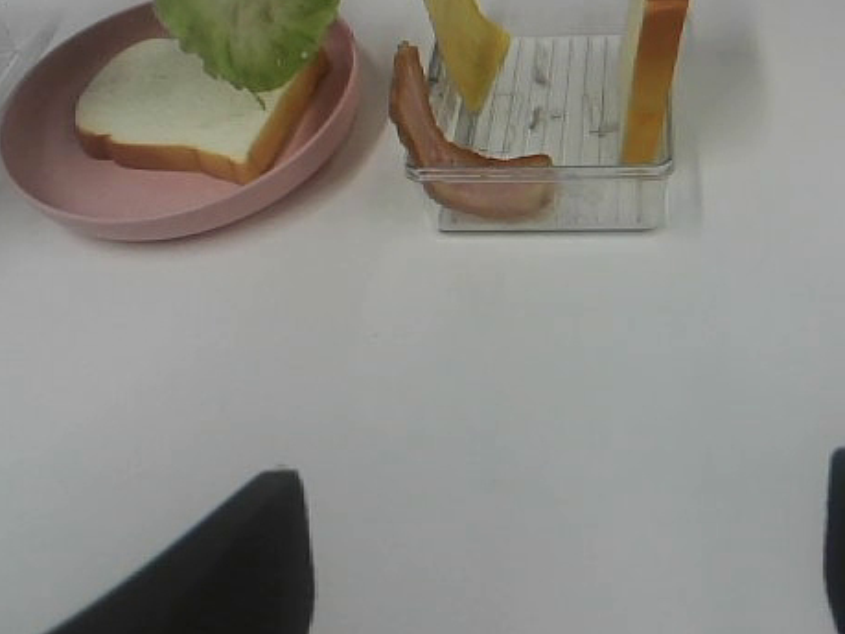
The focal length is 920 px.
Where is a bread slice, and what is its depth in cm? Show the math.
Pixel: (151, 113)
Opposite edges: (78, 100), (298, 119)
Span in pixels = sqrt((298 - 78)**2 + (119 - 100)**2) = 221 px
True span ~ 12.6 cm
Distance from the camera = focal length * true span / span in pixels = 920 * 12.6 / 221 = 52.5 cm
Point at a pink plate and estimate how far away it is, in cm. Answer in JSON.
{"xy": [102, 198], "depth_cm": 50.4}
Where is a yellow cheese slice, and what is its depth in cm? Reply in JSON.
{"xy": [474, 45], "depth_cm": 54.3}
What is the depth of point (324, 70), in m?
0.552
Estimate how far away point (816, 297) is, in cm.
43.9
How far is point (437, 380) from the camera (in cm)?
42.2
